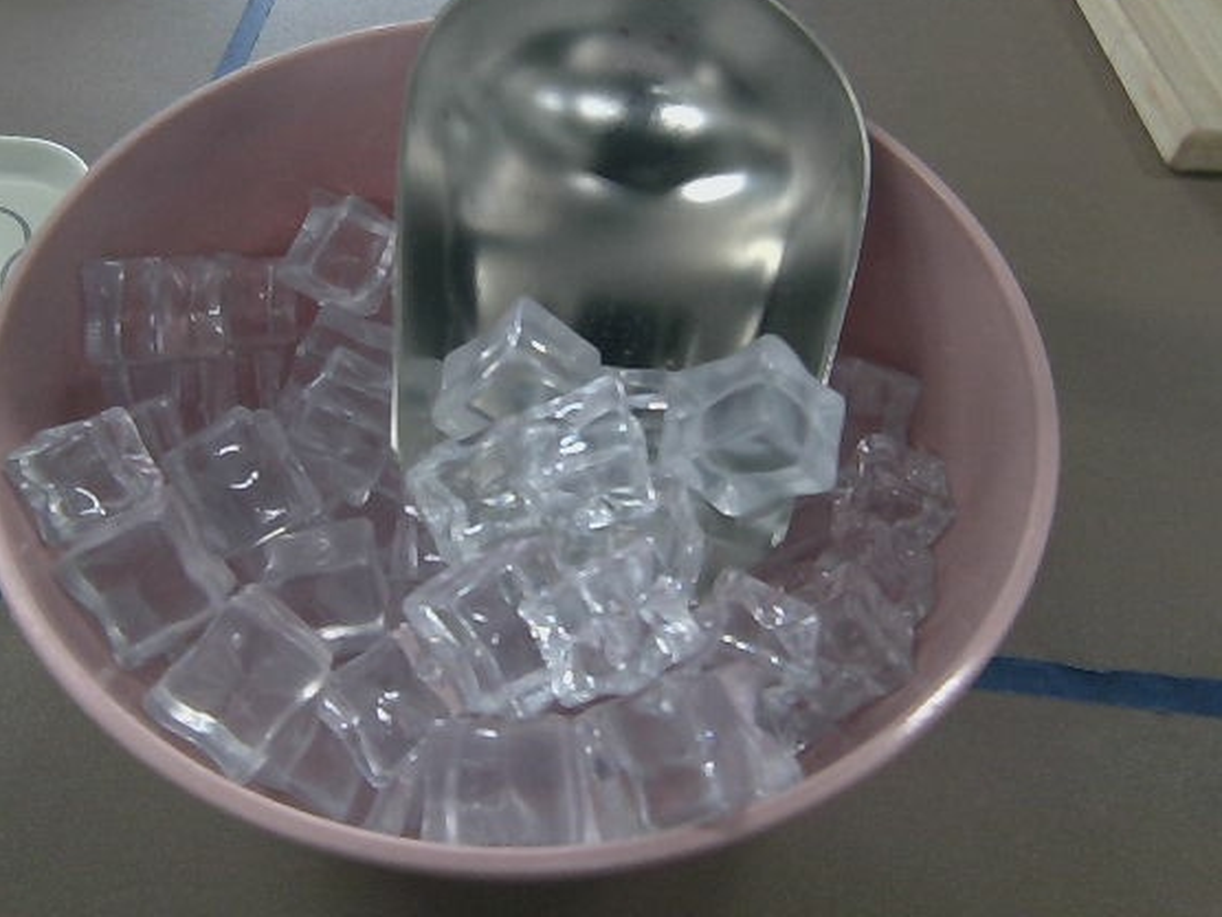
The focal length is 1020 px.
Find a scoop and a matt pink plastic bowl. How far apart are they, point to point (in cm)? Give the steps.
Scoop: at (638, 146), depth ≈ 22.5 cm
Matt pink plastic bowl: at (218, 174), depth ≈ 24.5 cm
Offset in the image plane ≈ 9.8 cm
Depth offset = 24.5 - 22.5 = 2.0 cm
Straight-line distance = √(offset in the image plane² + depth offset²) = √(9.8² + 2.0²) = 10.0 cm
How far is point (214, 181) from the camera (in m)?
0.24
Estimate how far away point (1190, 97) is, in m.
0.37
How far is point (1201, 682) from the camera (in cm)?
25.5
